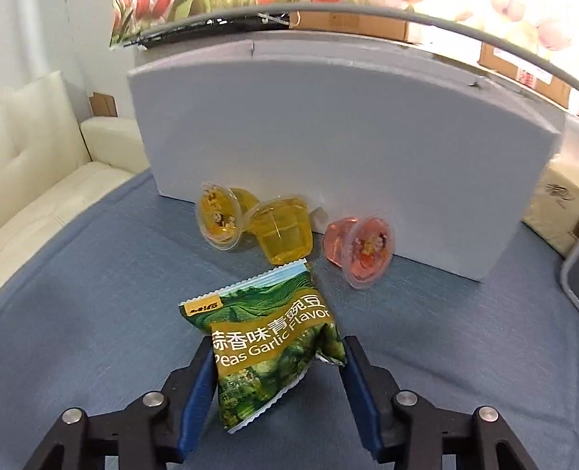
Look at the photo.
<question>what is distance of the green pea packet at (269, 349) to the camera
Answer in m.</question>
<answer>0.102 m</answer>
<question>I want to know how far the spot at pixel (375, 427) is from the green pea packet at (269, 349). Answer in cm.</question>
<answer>5.1 cm</answer>
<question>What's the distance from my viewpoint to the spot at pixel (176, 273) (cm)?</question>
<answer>18.3 cm</answer>
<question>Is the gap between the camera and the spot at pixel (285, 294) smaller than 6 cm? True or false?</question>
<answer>False</answer>
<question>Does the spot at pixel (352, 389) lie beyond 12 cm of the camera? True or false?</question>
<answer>False</answer>
